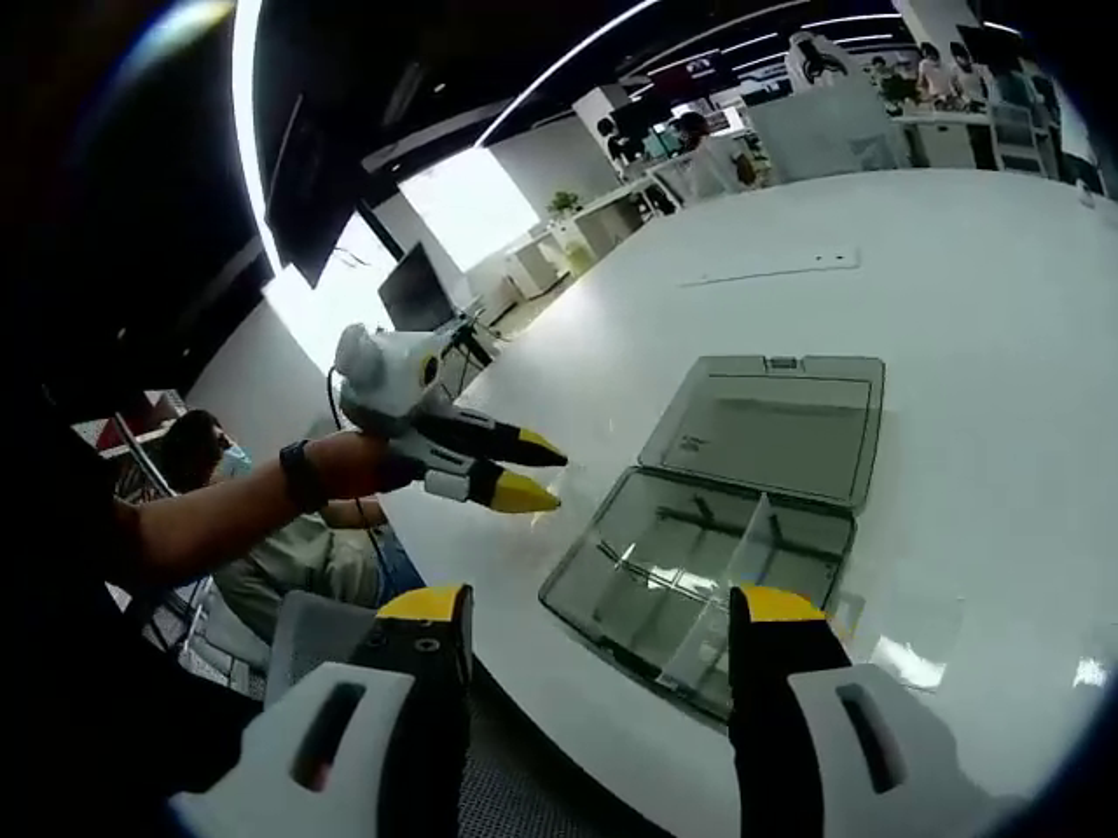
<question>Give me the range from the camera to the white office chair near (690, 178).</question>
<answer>66.6 in</answer>
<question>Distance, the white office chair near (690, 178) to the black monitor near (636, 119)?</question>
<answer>86.6 in</answer>
